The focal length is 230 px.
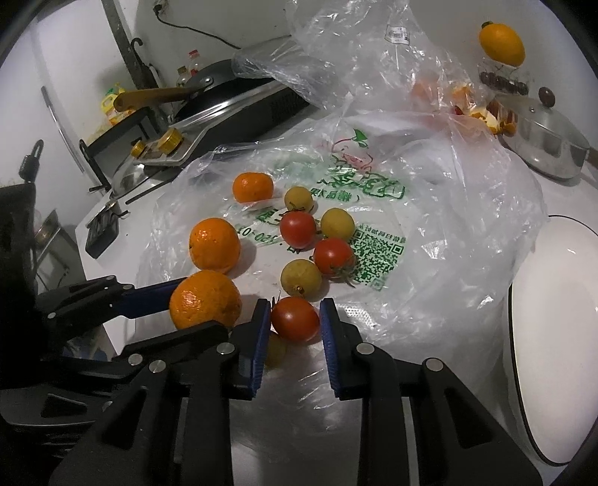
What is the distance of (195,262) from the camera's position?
16.6 centimetres

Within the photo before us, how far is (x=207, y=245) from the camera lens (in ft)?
0.52

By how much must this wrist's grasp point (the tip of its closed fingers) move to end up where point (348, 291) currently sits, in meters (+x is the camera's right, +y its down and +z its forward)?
(0.033, -0.006, 0.016)

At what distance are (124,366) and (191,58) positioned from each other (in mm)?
884

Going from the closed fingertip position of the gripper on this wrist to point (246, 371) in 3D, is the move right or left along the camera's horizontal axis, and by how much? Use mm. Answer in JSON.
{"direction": "left", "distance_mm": 18}

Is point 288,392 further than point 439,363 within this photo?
Yes

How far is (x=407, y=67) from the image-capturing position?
20.3 cm

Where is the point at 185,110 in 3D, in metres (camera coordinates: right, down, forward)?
(-0.241, -0.296, 0.405)

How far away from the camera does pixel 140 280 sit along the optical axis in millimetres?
204

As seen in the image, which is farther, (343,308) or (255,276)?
(255,276)

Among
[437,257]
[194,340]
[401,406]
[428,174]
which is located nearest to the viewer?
[401,406]

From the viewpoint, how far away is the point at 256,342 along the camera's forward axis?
0.08m

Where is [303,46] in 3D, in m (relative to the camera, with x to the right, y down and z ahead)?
(0.011, -0.262, 0.222)

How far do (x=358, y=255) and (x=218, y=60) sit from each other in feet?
2.73

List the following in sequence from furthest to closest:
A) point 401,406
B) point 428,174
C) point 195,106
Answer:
point 195,106 > point 428,174 > point 401,406

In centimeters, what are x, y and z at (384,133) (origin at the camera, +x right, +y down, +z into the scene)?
(8.4, -10.5, 18.8)

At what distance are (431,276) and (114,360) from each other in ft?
0.58

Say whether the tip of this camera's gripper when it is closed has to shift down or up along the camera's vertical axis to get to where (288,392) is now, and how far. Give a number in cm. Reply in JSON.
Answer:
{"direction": "down", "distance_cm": 4.7}

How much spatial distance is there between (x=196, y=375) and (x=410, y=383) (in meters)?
0.07

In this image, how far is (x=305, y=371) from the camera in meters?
0.12

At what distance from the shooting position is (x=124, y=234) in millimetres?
315

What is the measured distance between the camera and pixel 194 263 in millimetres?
168

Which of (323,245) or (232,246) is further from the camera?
(232,246)

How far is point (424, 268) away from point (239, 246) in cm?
13.7

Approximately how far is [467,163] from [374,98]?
0.18 meters

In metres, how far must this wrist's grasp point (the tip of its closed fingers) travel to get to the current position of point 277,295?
0.03

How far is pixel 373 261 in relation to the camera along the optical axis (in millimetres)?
155
